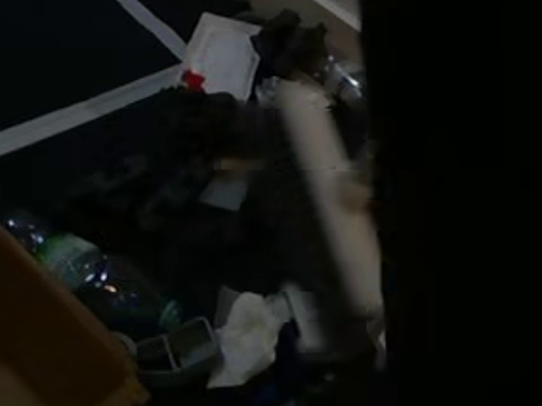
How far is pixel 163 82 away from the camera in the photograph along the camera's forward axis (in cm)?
86.2

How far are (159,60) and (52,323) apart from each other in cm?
44.5

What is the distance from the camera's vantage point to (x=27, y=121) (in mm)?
809

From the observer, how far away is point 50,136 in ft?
2.536

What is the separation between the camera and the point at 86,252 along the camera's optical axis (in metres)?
0.631

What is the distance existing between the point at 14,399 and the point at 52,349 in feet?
0.204

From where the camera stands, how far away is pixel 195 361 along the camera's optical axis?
0.579m

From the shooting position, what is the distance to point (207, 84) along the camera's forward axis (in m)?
0.780

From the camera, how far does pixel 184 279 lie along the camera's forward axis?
25.24 inches

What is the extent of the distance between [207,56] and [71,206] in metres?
0.217

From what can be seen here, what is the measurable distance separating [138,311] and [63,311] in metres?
0.112

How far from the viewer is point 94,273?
0.618 metres

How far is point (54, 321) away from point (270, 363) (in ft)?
0.530

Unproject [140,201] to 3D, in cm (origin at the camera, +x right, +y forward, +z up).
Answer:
(-10.6, 67.8, 0.3)

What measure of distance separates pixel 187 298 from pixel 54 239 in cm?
11.2

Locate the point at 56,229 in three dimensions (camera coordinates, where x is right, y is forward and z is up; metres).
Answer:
(-0.166, 0.654, -0.020)

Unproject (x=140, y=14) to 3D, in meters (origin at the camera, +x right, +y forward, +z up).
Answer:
(-0.147, 0.911, 0.217)

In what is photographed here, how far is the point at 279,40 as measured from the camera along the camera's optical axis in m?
0.792
